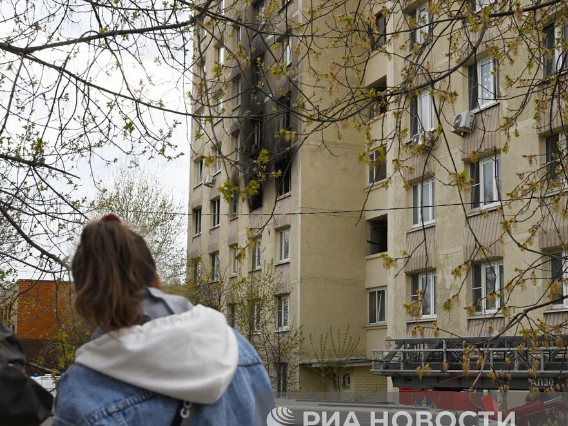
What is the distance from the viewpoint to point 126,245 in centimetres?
240

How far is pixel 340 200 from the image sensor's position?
34233 millimetres

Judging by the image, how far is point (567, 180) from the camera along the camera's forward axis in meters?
6.64

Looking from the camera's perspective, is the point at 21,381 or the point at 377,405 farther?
the point at 377,405

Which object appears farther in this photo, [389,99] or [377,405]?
[389,99]

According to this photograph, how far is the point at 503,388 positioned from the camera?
6.30m

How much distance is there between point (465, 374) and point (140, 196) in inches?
1130

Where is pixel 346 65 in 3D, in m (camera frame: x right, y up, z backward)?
(0.50, 1.19, -6.96)

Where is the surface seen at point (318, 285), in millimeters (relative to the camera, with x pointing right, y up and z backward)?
(1317, -2790, -33243)

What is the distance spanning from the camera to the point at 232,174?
6.08 meters

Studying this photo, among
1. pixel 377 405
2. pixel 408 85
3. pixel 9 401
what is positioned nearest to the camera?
pixel 9 401

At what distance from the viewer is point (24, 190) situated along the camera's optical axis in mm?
6131

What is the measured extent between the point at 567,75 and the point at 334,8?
1.93m

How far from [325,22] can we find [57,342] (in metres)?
3.44

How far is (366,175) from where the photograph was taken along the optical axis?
3397cm

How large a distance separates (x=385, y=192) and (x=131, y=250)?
28014 millimetres

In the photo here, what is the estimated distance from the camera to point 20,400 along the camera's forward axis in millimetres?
2145

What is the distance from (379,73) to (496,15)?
988 inches

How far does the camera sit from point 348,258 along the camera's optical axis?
34.0 m

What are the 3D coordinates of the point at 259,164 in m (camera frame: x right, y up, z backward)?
(-0.17, 0.33, -5.84)

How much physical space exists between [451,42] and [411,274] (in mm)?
21081

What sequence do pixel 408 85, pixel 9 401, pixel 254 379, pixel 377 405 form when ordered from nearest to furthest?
pixel 9 401 → pixel 254 379 → pixel 377 405 → pixel 408 85

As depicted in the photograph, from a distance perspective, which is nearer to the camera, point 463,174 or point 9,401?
point 9,401
